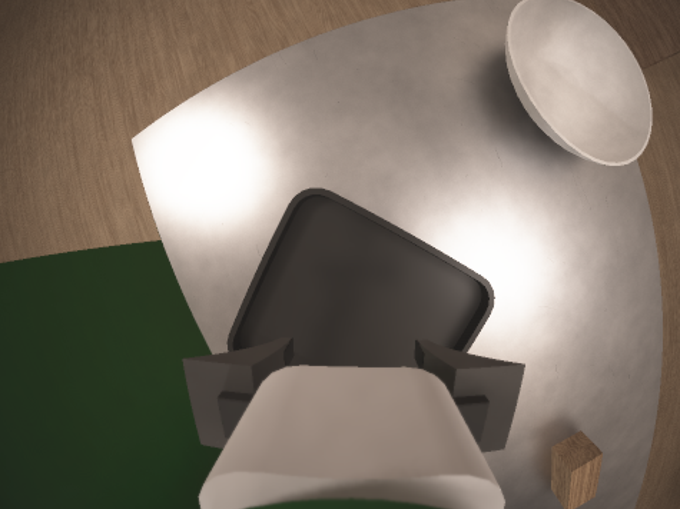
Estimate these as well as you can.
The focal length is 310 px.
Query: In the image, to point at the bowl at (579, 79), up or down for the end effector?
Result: Up.
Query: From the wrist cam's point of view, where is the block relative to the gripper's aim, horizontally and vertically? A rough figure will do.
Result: Right by 26 cm; down by 20 cm.
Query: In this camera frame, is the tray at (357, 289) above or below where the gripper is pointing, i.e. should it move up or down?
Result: Up.
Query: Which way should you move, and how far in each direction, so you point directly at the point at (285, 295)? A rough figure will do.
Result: Left by 6 cm; up by 1 cm.
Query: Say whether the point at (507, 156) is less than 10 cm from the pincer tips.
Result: No.
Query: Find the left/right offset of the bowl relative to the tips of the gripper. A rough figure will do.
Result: Right by 24 cm.
